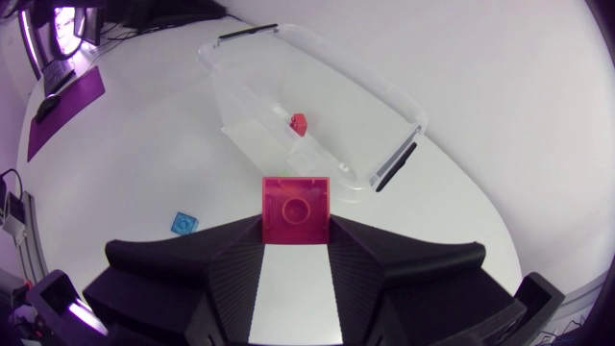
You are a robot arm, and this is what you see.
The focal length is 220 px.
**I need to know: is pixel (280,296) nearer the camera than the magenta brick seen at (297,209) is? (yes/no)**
No

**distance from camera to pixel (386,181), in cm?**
20.3 cm

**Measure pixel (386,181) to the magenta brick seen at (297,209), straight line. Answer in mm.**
133 mm

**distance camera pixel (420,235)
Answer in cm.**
34.5 cm

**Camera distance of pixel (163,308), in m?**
0.029 m

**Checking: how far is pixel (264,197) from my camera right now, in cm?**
10.2 cm

